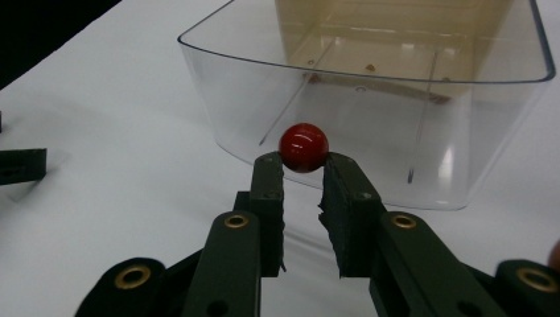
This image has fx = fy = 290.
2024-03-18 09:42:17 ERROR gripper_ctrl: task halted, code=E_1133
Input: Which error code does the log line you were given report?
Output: E_1133
Input: Between point (45, 266) and point (449, 221), what's closest to the camera? Format: JSON
Output: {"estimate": "point (449, 221)"}
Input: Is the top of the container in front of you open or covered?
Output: The top of the container is open.
Input: How far is point (334, 61) from me, looking through this camera, in metres? Format: JSON
Output: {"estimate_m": 0.26}
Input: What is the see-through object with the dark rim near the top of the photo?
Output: It is a clear plastic container.
Input: Give me the depth of the red knob seen at (304, 147). Measure in metres. Format: JSON
Output: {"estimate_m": 0.10}
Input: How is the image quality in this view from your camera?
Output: The image is a bit soft and grainy, but the main objects are still easy to make out.
Input: Calculate the distance from the red knob seen at (304, 147) to point (326, 252). Measure in metres. Format: JSON
Output: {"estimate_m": 0.08}
